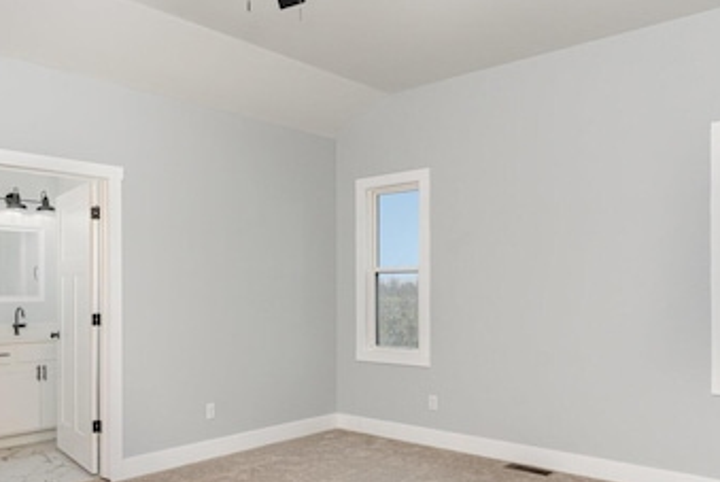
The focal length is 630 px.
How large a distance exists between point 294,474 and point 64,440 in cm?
194

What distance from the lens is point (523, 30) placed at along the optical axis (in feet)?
14.6

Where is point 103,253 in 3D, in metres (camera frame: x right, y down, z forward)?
(-1.82, 0.09, 4.25)

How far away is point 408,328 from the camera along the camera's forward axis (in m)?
5.65

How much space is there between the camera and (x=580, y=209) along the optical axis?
4.73m

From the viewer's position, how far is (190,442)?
180 inches

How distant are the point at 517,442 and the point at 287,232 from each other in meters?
2.51

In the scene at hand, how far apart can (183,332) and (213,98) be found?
5.94 ft

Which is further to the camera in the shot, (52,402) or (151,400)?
(52,402)

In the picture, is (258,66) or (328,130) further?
(328,130)

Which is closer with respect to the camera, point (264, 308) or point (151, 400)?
point (151, 400)

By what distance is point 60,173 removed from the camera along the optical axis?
394 centimetres

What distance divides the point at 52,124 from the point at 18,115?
23 centimetres

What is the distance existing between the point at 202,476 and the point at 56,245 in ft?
9.53

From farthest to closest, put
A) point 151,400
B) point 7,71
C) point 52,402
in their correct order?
point 52,402 > point 151,400 > point 7,71

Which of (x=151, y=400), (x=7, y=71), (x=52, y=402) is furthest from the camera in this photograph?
(x=52, y=402)

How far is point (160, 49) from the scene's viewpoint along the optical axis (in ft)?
13.5

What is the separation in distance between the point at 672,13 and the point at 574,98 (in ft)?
2.42

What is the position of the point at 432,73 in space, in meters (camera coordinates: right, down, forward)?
(0.52, -1.29, 5.23)

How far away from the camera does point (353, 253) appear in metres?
5.94

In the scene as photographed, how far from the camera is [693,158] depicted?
4.32m

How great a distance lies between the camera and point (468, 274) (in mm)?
5185

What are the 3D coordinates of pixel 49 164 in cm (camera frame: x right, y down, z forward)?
(-199, -49, 385)
